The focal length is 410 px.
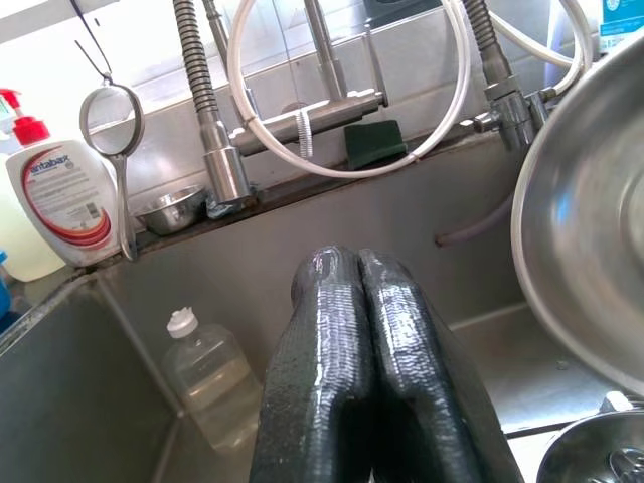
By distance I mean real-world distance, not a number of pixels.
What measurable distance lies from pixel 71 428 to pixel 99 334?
0.336 ft

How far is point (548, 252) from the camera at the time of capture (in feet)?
0.794

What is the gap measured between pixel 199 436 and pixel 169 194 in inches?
11.54

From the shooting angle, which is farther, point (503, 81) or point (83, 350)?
point (83, 350)

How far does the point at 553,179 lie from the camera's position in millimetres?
245

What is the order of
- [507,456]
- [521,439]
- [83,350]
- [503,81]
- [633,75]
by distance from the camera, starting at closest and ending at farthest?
[507,456]
[633,75]
[503,81]
[521,439]
[83,350]

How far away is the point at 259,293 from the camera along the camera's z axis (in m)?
0.474

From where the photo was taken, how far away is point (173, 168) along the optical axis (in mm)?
489

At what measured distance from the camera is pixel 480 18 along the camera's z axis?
0.948 ft

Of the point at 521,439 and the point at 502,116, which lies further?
the point at 521,439

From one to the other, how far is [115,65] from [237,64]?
23.1 cm

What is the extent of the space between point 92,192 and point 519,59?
1.596 ft

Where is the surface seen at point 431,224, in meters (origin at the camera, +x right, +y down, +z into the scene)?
(0.122, -0.017, 0.460)

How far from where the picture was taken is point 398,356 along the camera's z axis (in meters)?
0.060

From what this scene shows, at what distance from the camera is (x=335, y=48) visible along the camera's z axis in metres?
0.441

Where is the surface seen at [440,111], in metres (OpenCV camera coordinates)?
(0.138, -0.153, 0.475)

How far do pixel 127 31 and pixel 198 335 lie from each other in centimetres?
39.7

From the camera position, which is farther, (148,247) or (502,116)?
(148,247)

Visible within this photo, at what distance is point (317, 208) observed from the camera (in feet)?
1.457

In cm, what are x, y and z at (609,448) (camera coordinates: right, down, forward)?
(22.1, 16.3, 30.8)

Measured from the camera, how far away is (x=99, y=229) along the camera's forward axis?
44.3 centimetres

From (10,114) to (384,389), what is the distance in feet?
1.746

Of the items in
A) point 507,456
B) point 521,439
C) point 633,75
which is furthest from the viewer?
point 521,439
